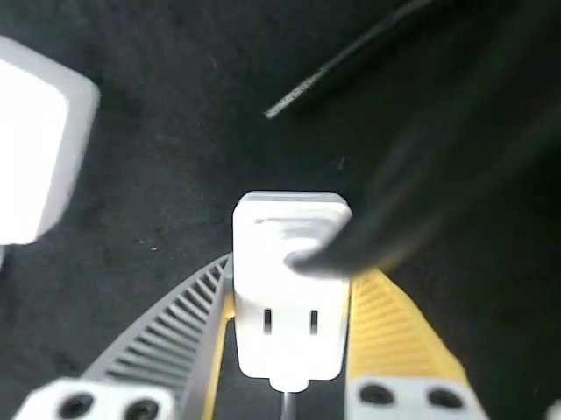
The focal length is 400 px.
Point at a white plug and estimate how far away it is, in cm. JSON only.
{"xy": [290, 346], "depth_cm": 11.5}
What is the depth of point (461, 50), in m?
0.107
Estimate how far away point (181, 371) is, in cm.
8.3
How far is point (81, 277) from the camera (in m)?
0.141
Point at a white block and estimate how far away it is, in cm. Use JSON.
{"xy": [35, 148], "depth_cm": 10.2}
